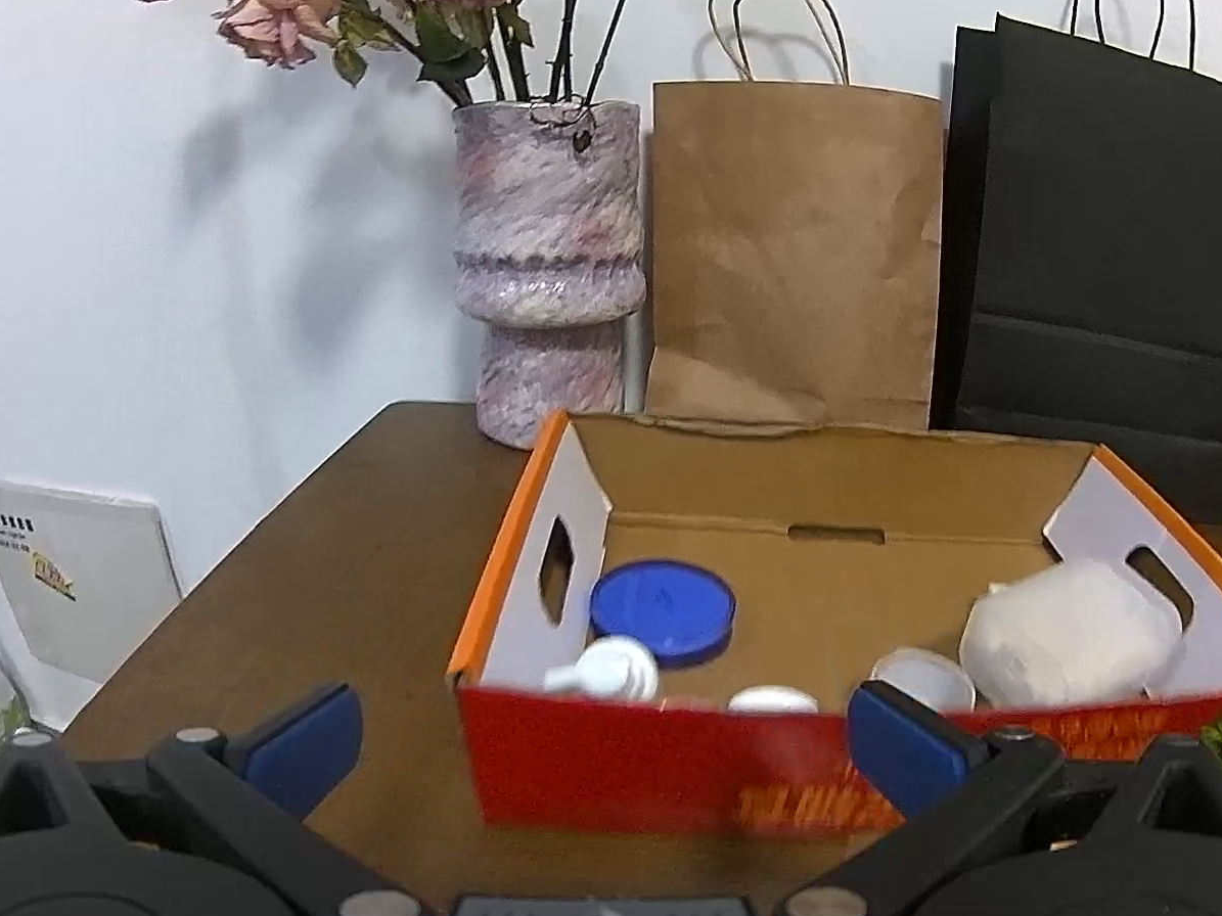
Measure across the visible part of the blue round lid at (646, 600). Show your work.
Physical size ≈ 6.8 cm
Endpoints: (600, 578), (729, 641)
Size in pixels = √((729 - 600)² + (641 - 578)²) = 144 px
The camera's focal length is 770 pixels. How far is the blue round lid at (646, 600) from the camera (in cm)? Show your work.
Distance = focal length × physical size / size in pixels = 770 × 6.8 / 144 = 36.4 cm
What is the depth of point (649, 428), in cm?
41.3
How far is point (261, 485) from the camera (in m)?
0.732
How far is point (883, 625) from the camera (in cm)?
35.9
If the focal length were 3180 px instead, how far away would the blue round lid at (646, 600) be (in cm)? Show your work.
Distance = focal length × physical size / size in pixels = 3180 × 6.8 / 144 = 150.2 cm
